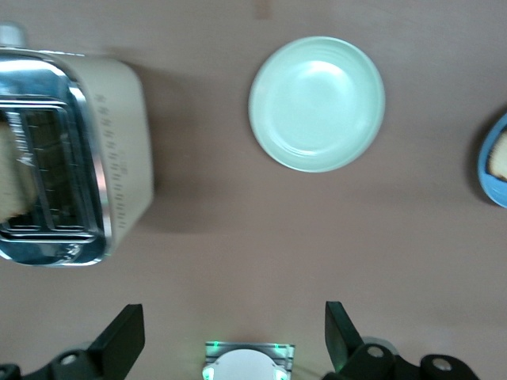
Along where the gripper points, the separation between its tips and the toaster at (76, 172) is 7.0 inches.
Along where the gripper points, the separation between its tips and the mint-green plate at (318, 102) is 13.0 inches.
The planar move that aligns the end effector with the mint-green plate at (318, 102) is 4.2 inches right and 6.9 inches up.
